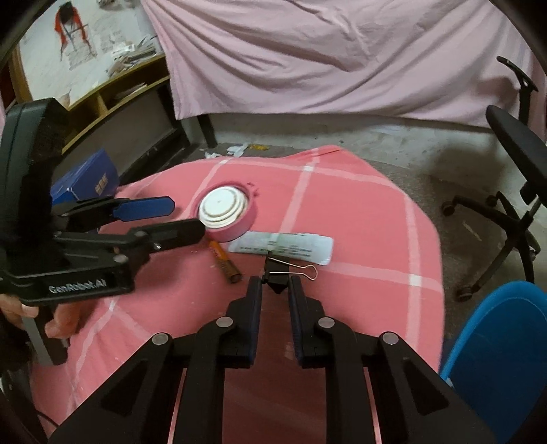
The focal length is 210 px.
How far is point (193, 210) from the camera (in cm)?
19.6
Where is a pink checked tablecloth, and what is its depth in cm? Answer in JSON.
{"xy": [359, 219], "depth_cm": 16.2}
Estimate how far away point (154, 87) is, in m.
0.775
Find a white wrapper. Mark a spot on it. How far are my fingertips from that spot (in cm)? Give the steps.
Where the fingertips would meet: pixel (273, 285), depth ≈ 12.9 cm
White wrapper: pixel (284, 246), depth ≈ 15.7 cm
Ahead = object depth - fingertip depth = 15.7 - 12.9 = 2.8 cm
Right of the fingertips ≈ 0.8 cm
Down from the fingertips ≈ -2.3 cm
Distance = sqrt(ahead^2 + right^2 + down^2) = sqrt(2.8^2 + 0.8^2 + (-2.3)^2) = 3.7 cm
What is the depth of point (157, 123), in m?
1.163
